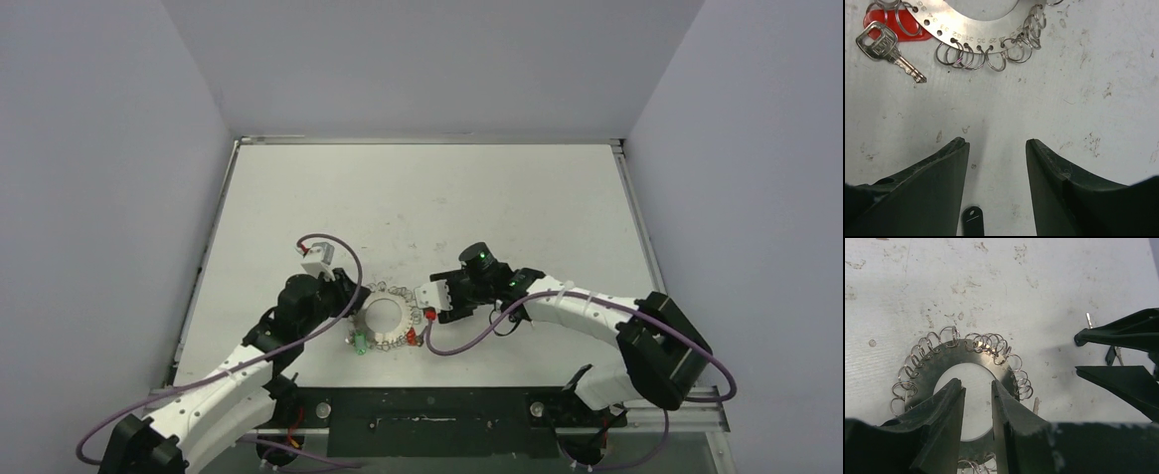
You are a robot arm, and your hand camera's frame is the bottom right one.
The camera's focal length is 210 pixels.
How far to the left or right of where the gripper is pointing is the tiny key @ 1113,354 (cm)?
right by 25.5 centimetres
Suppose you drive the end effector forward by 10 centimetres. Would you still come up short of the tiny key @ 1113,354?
yes
